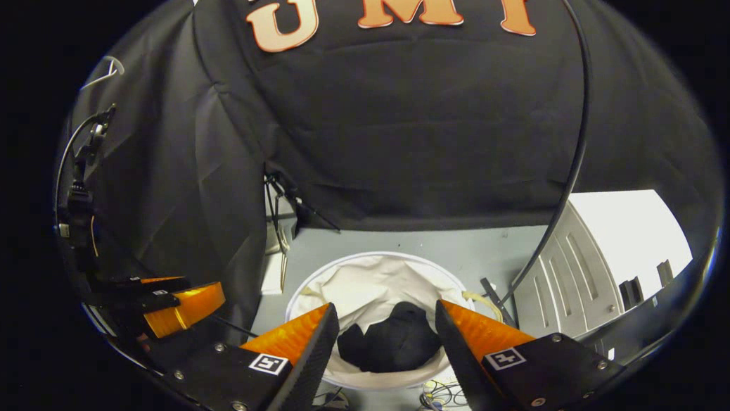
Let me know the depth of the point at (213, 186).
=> The camera is 32.3 inches from the point at (213, 186).
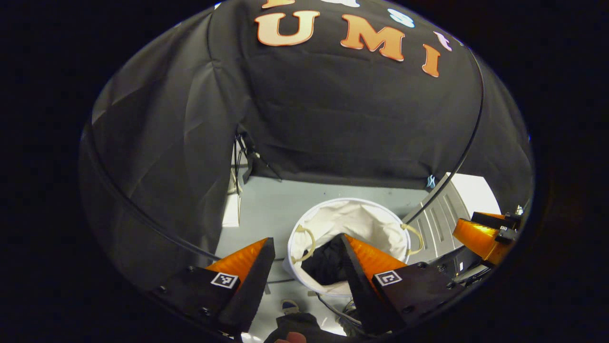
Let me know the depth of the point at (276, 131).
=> The camera is 34.2 inches from the point at (276, 131).
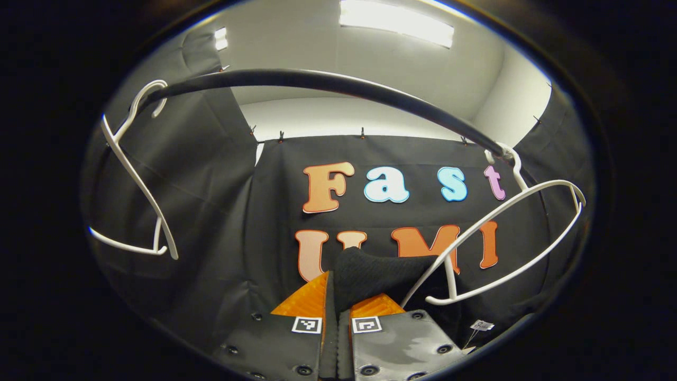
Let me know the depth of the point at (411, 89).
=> The camera is 56.8 inches from the point at (411, 89).
